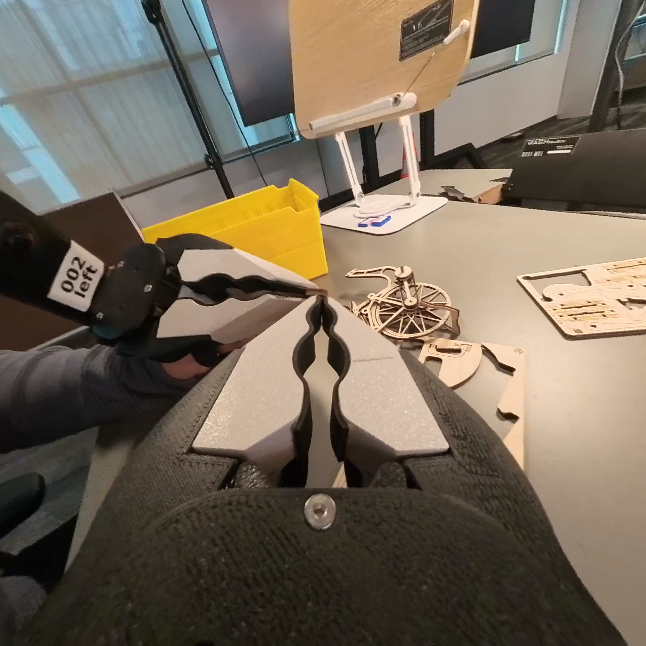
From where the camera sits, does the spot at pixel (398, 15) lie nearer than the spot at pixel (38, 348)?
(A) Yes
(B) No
(A) Yes
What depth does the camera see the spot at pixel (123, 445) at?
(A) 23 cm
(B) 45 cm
(A) 23 cm
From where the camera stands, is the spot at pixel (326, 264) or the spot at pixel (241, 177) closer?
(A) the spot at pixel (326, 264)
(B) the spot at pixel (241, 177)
(A) the spot at pixel (326, 264)
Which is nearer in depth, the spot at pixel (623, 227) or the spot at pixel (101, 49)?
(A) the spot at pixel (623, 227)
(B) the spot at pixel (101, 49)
(A) the spot at pixel (623, 227)
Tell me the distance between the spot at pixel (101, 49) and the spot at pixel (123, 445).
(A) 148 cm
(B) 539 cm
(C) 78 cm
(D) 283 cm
(D) 283 cm
